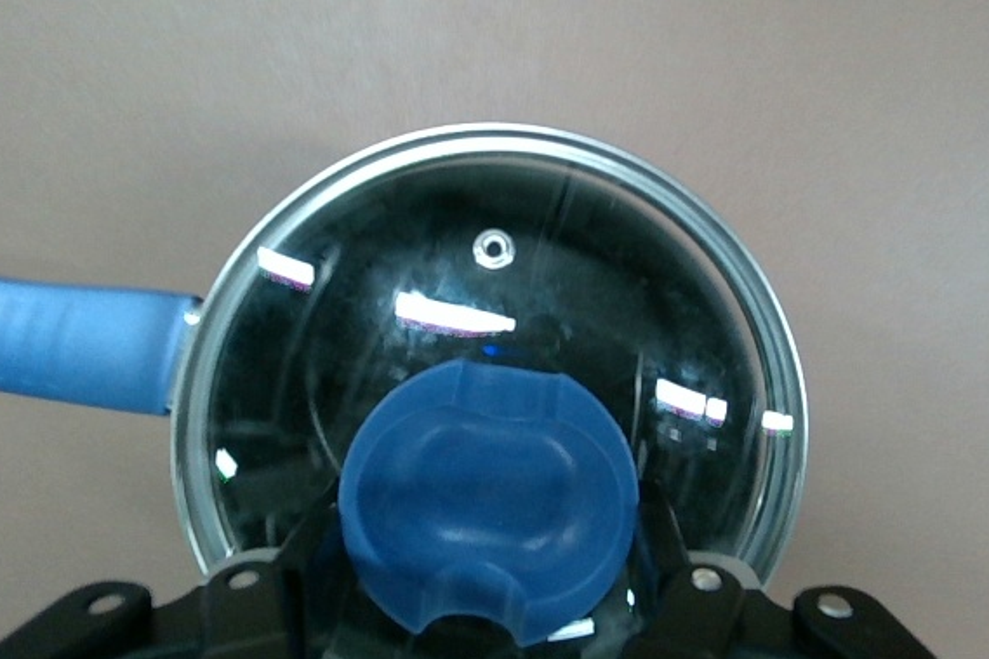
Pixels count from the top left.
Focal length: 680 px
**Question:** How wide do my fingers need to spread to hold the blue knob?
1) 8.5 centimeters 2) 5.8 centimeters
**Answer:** 2) 5.8 centimeters

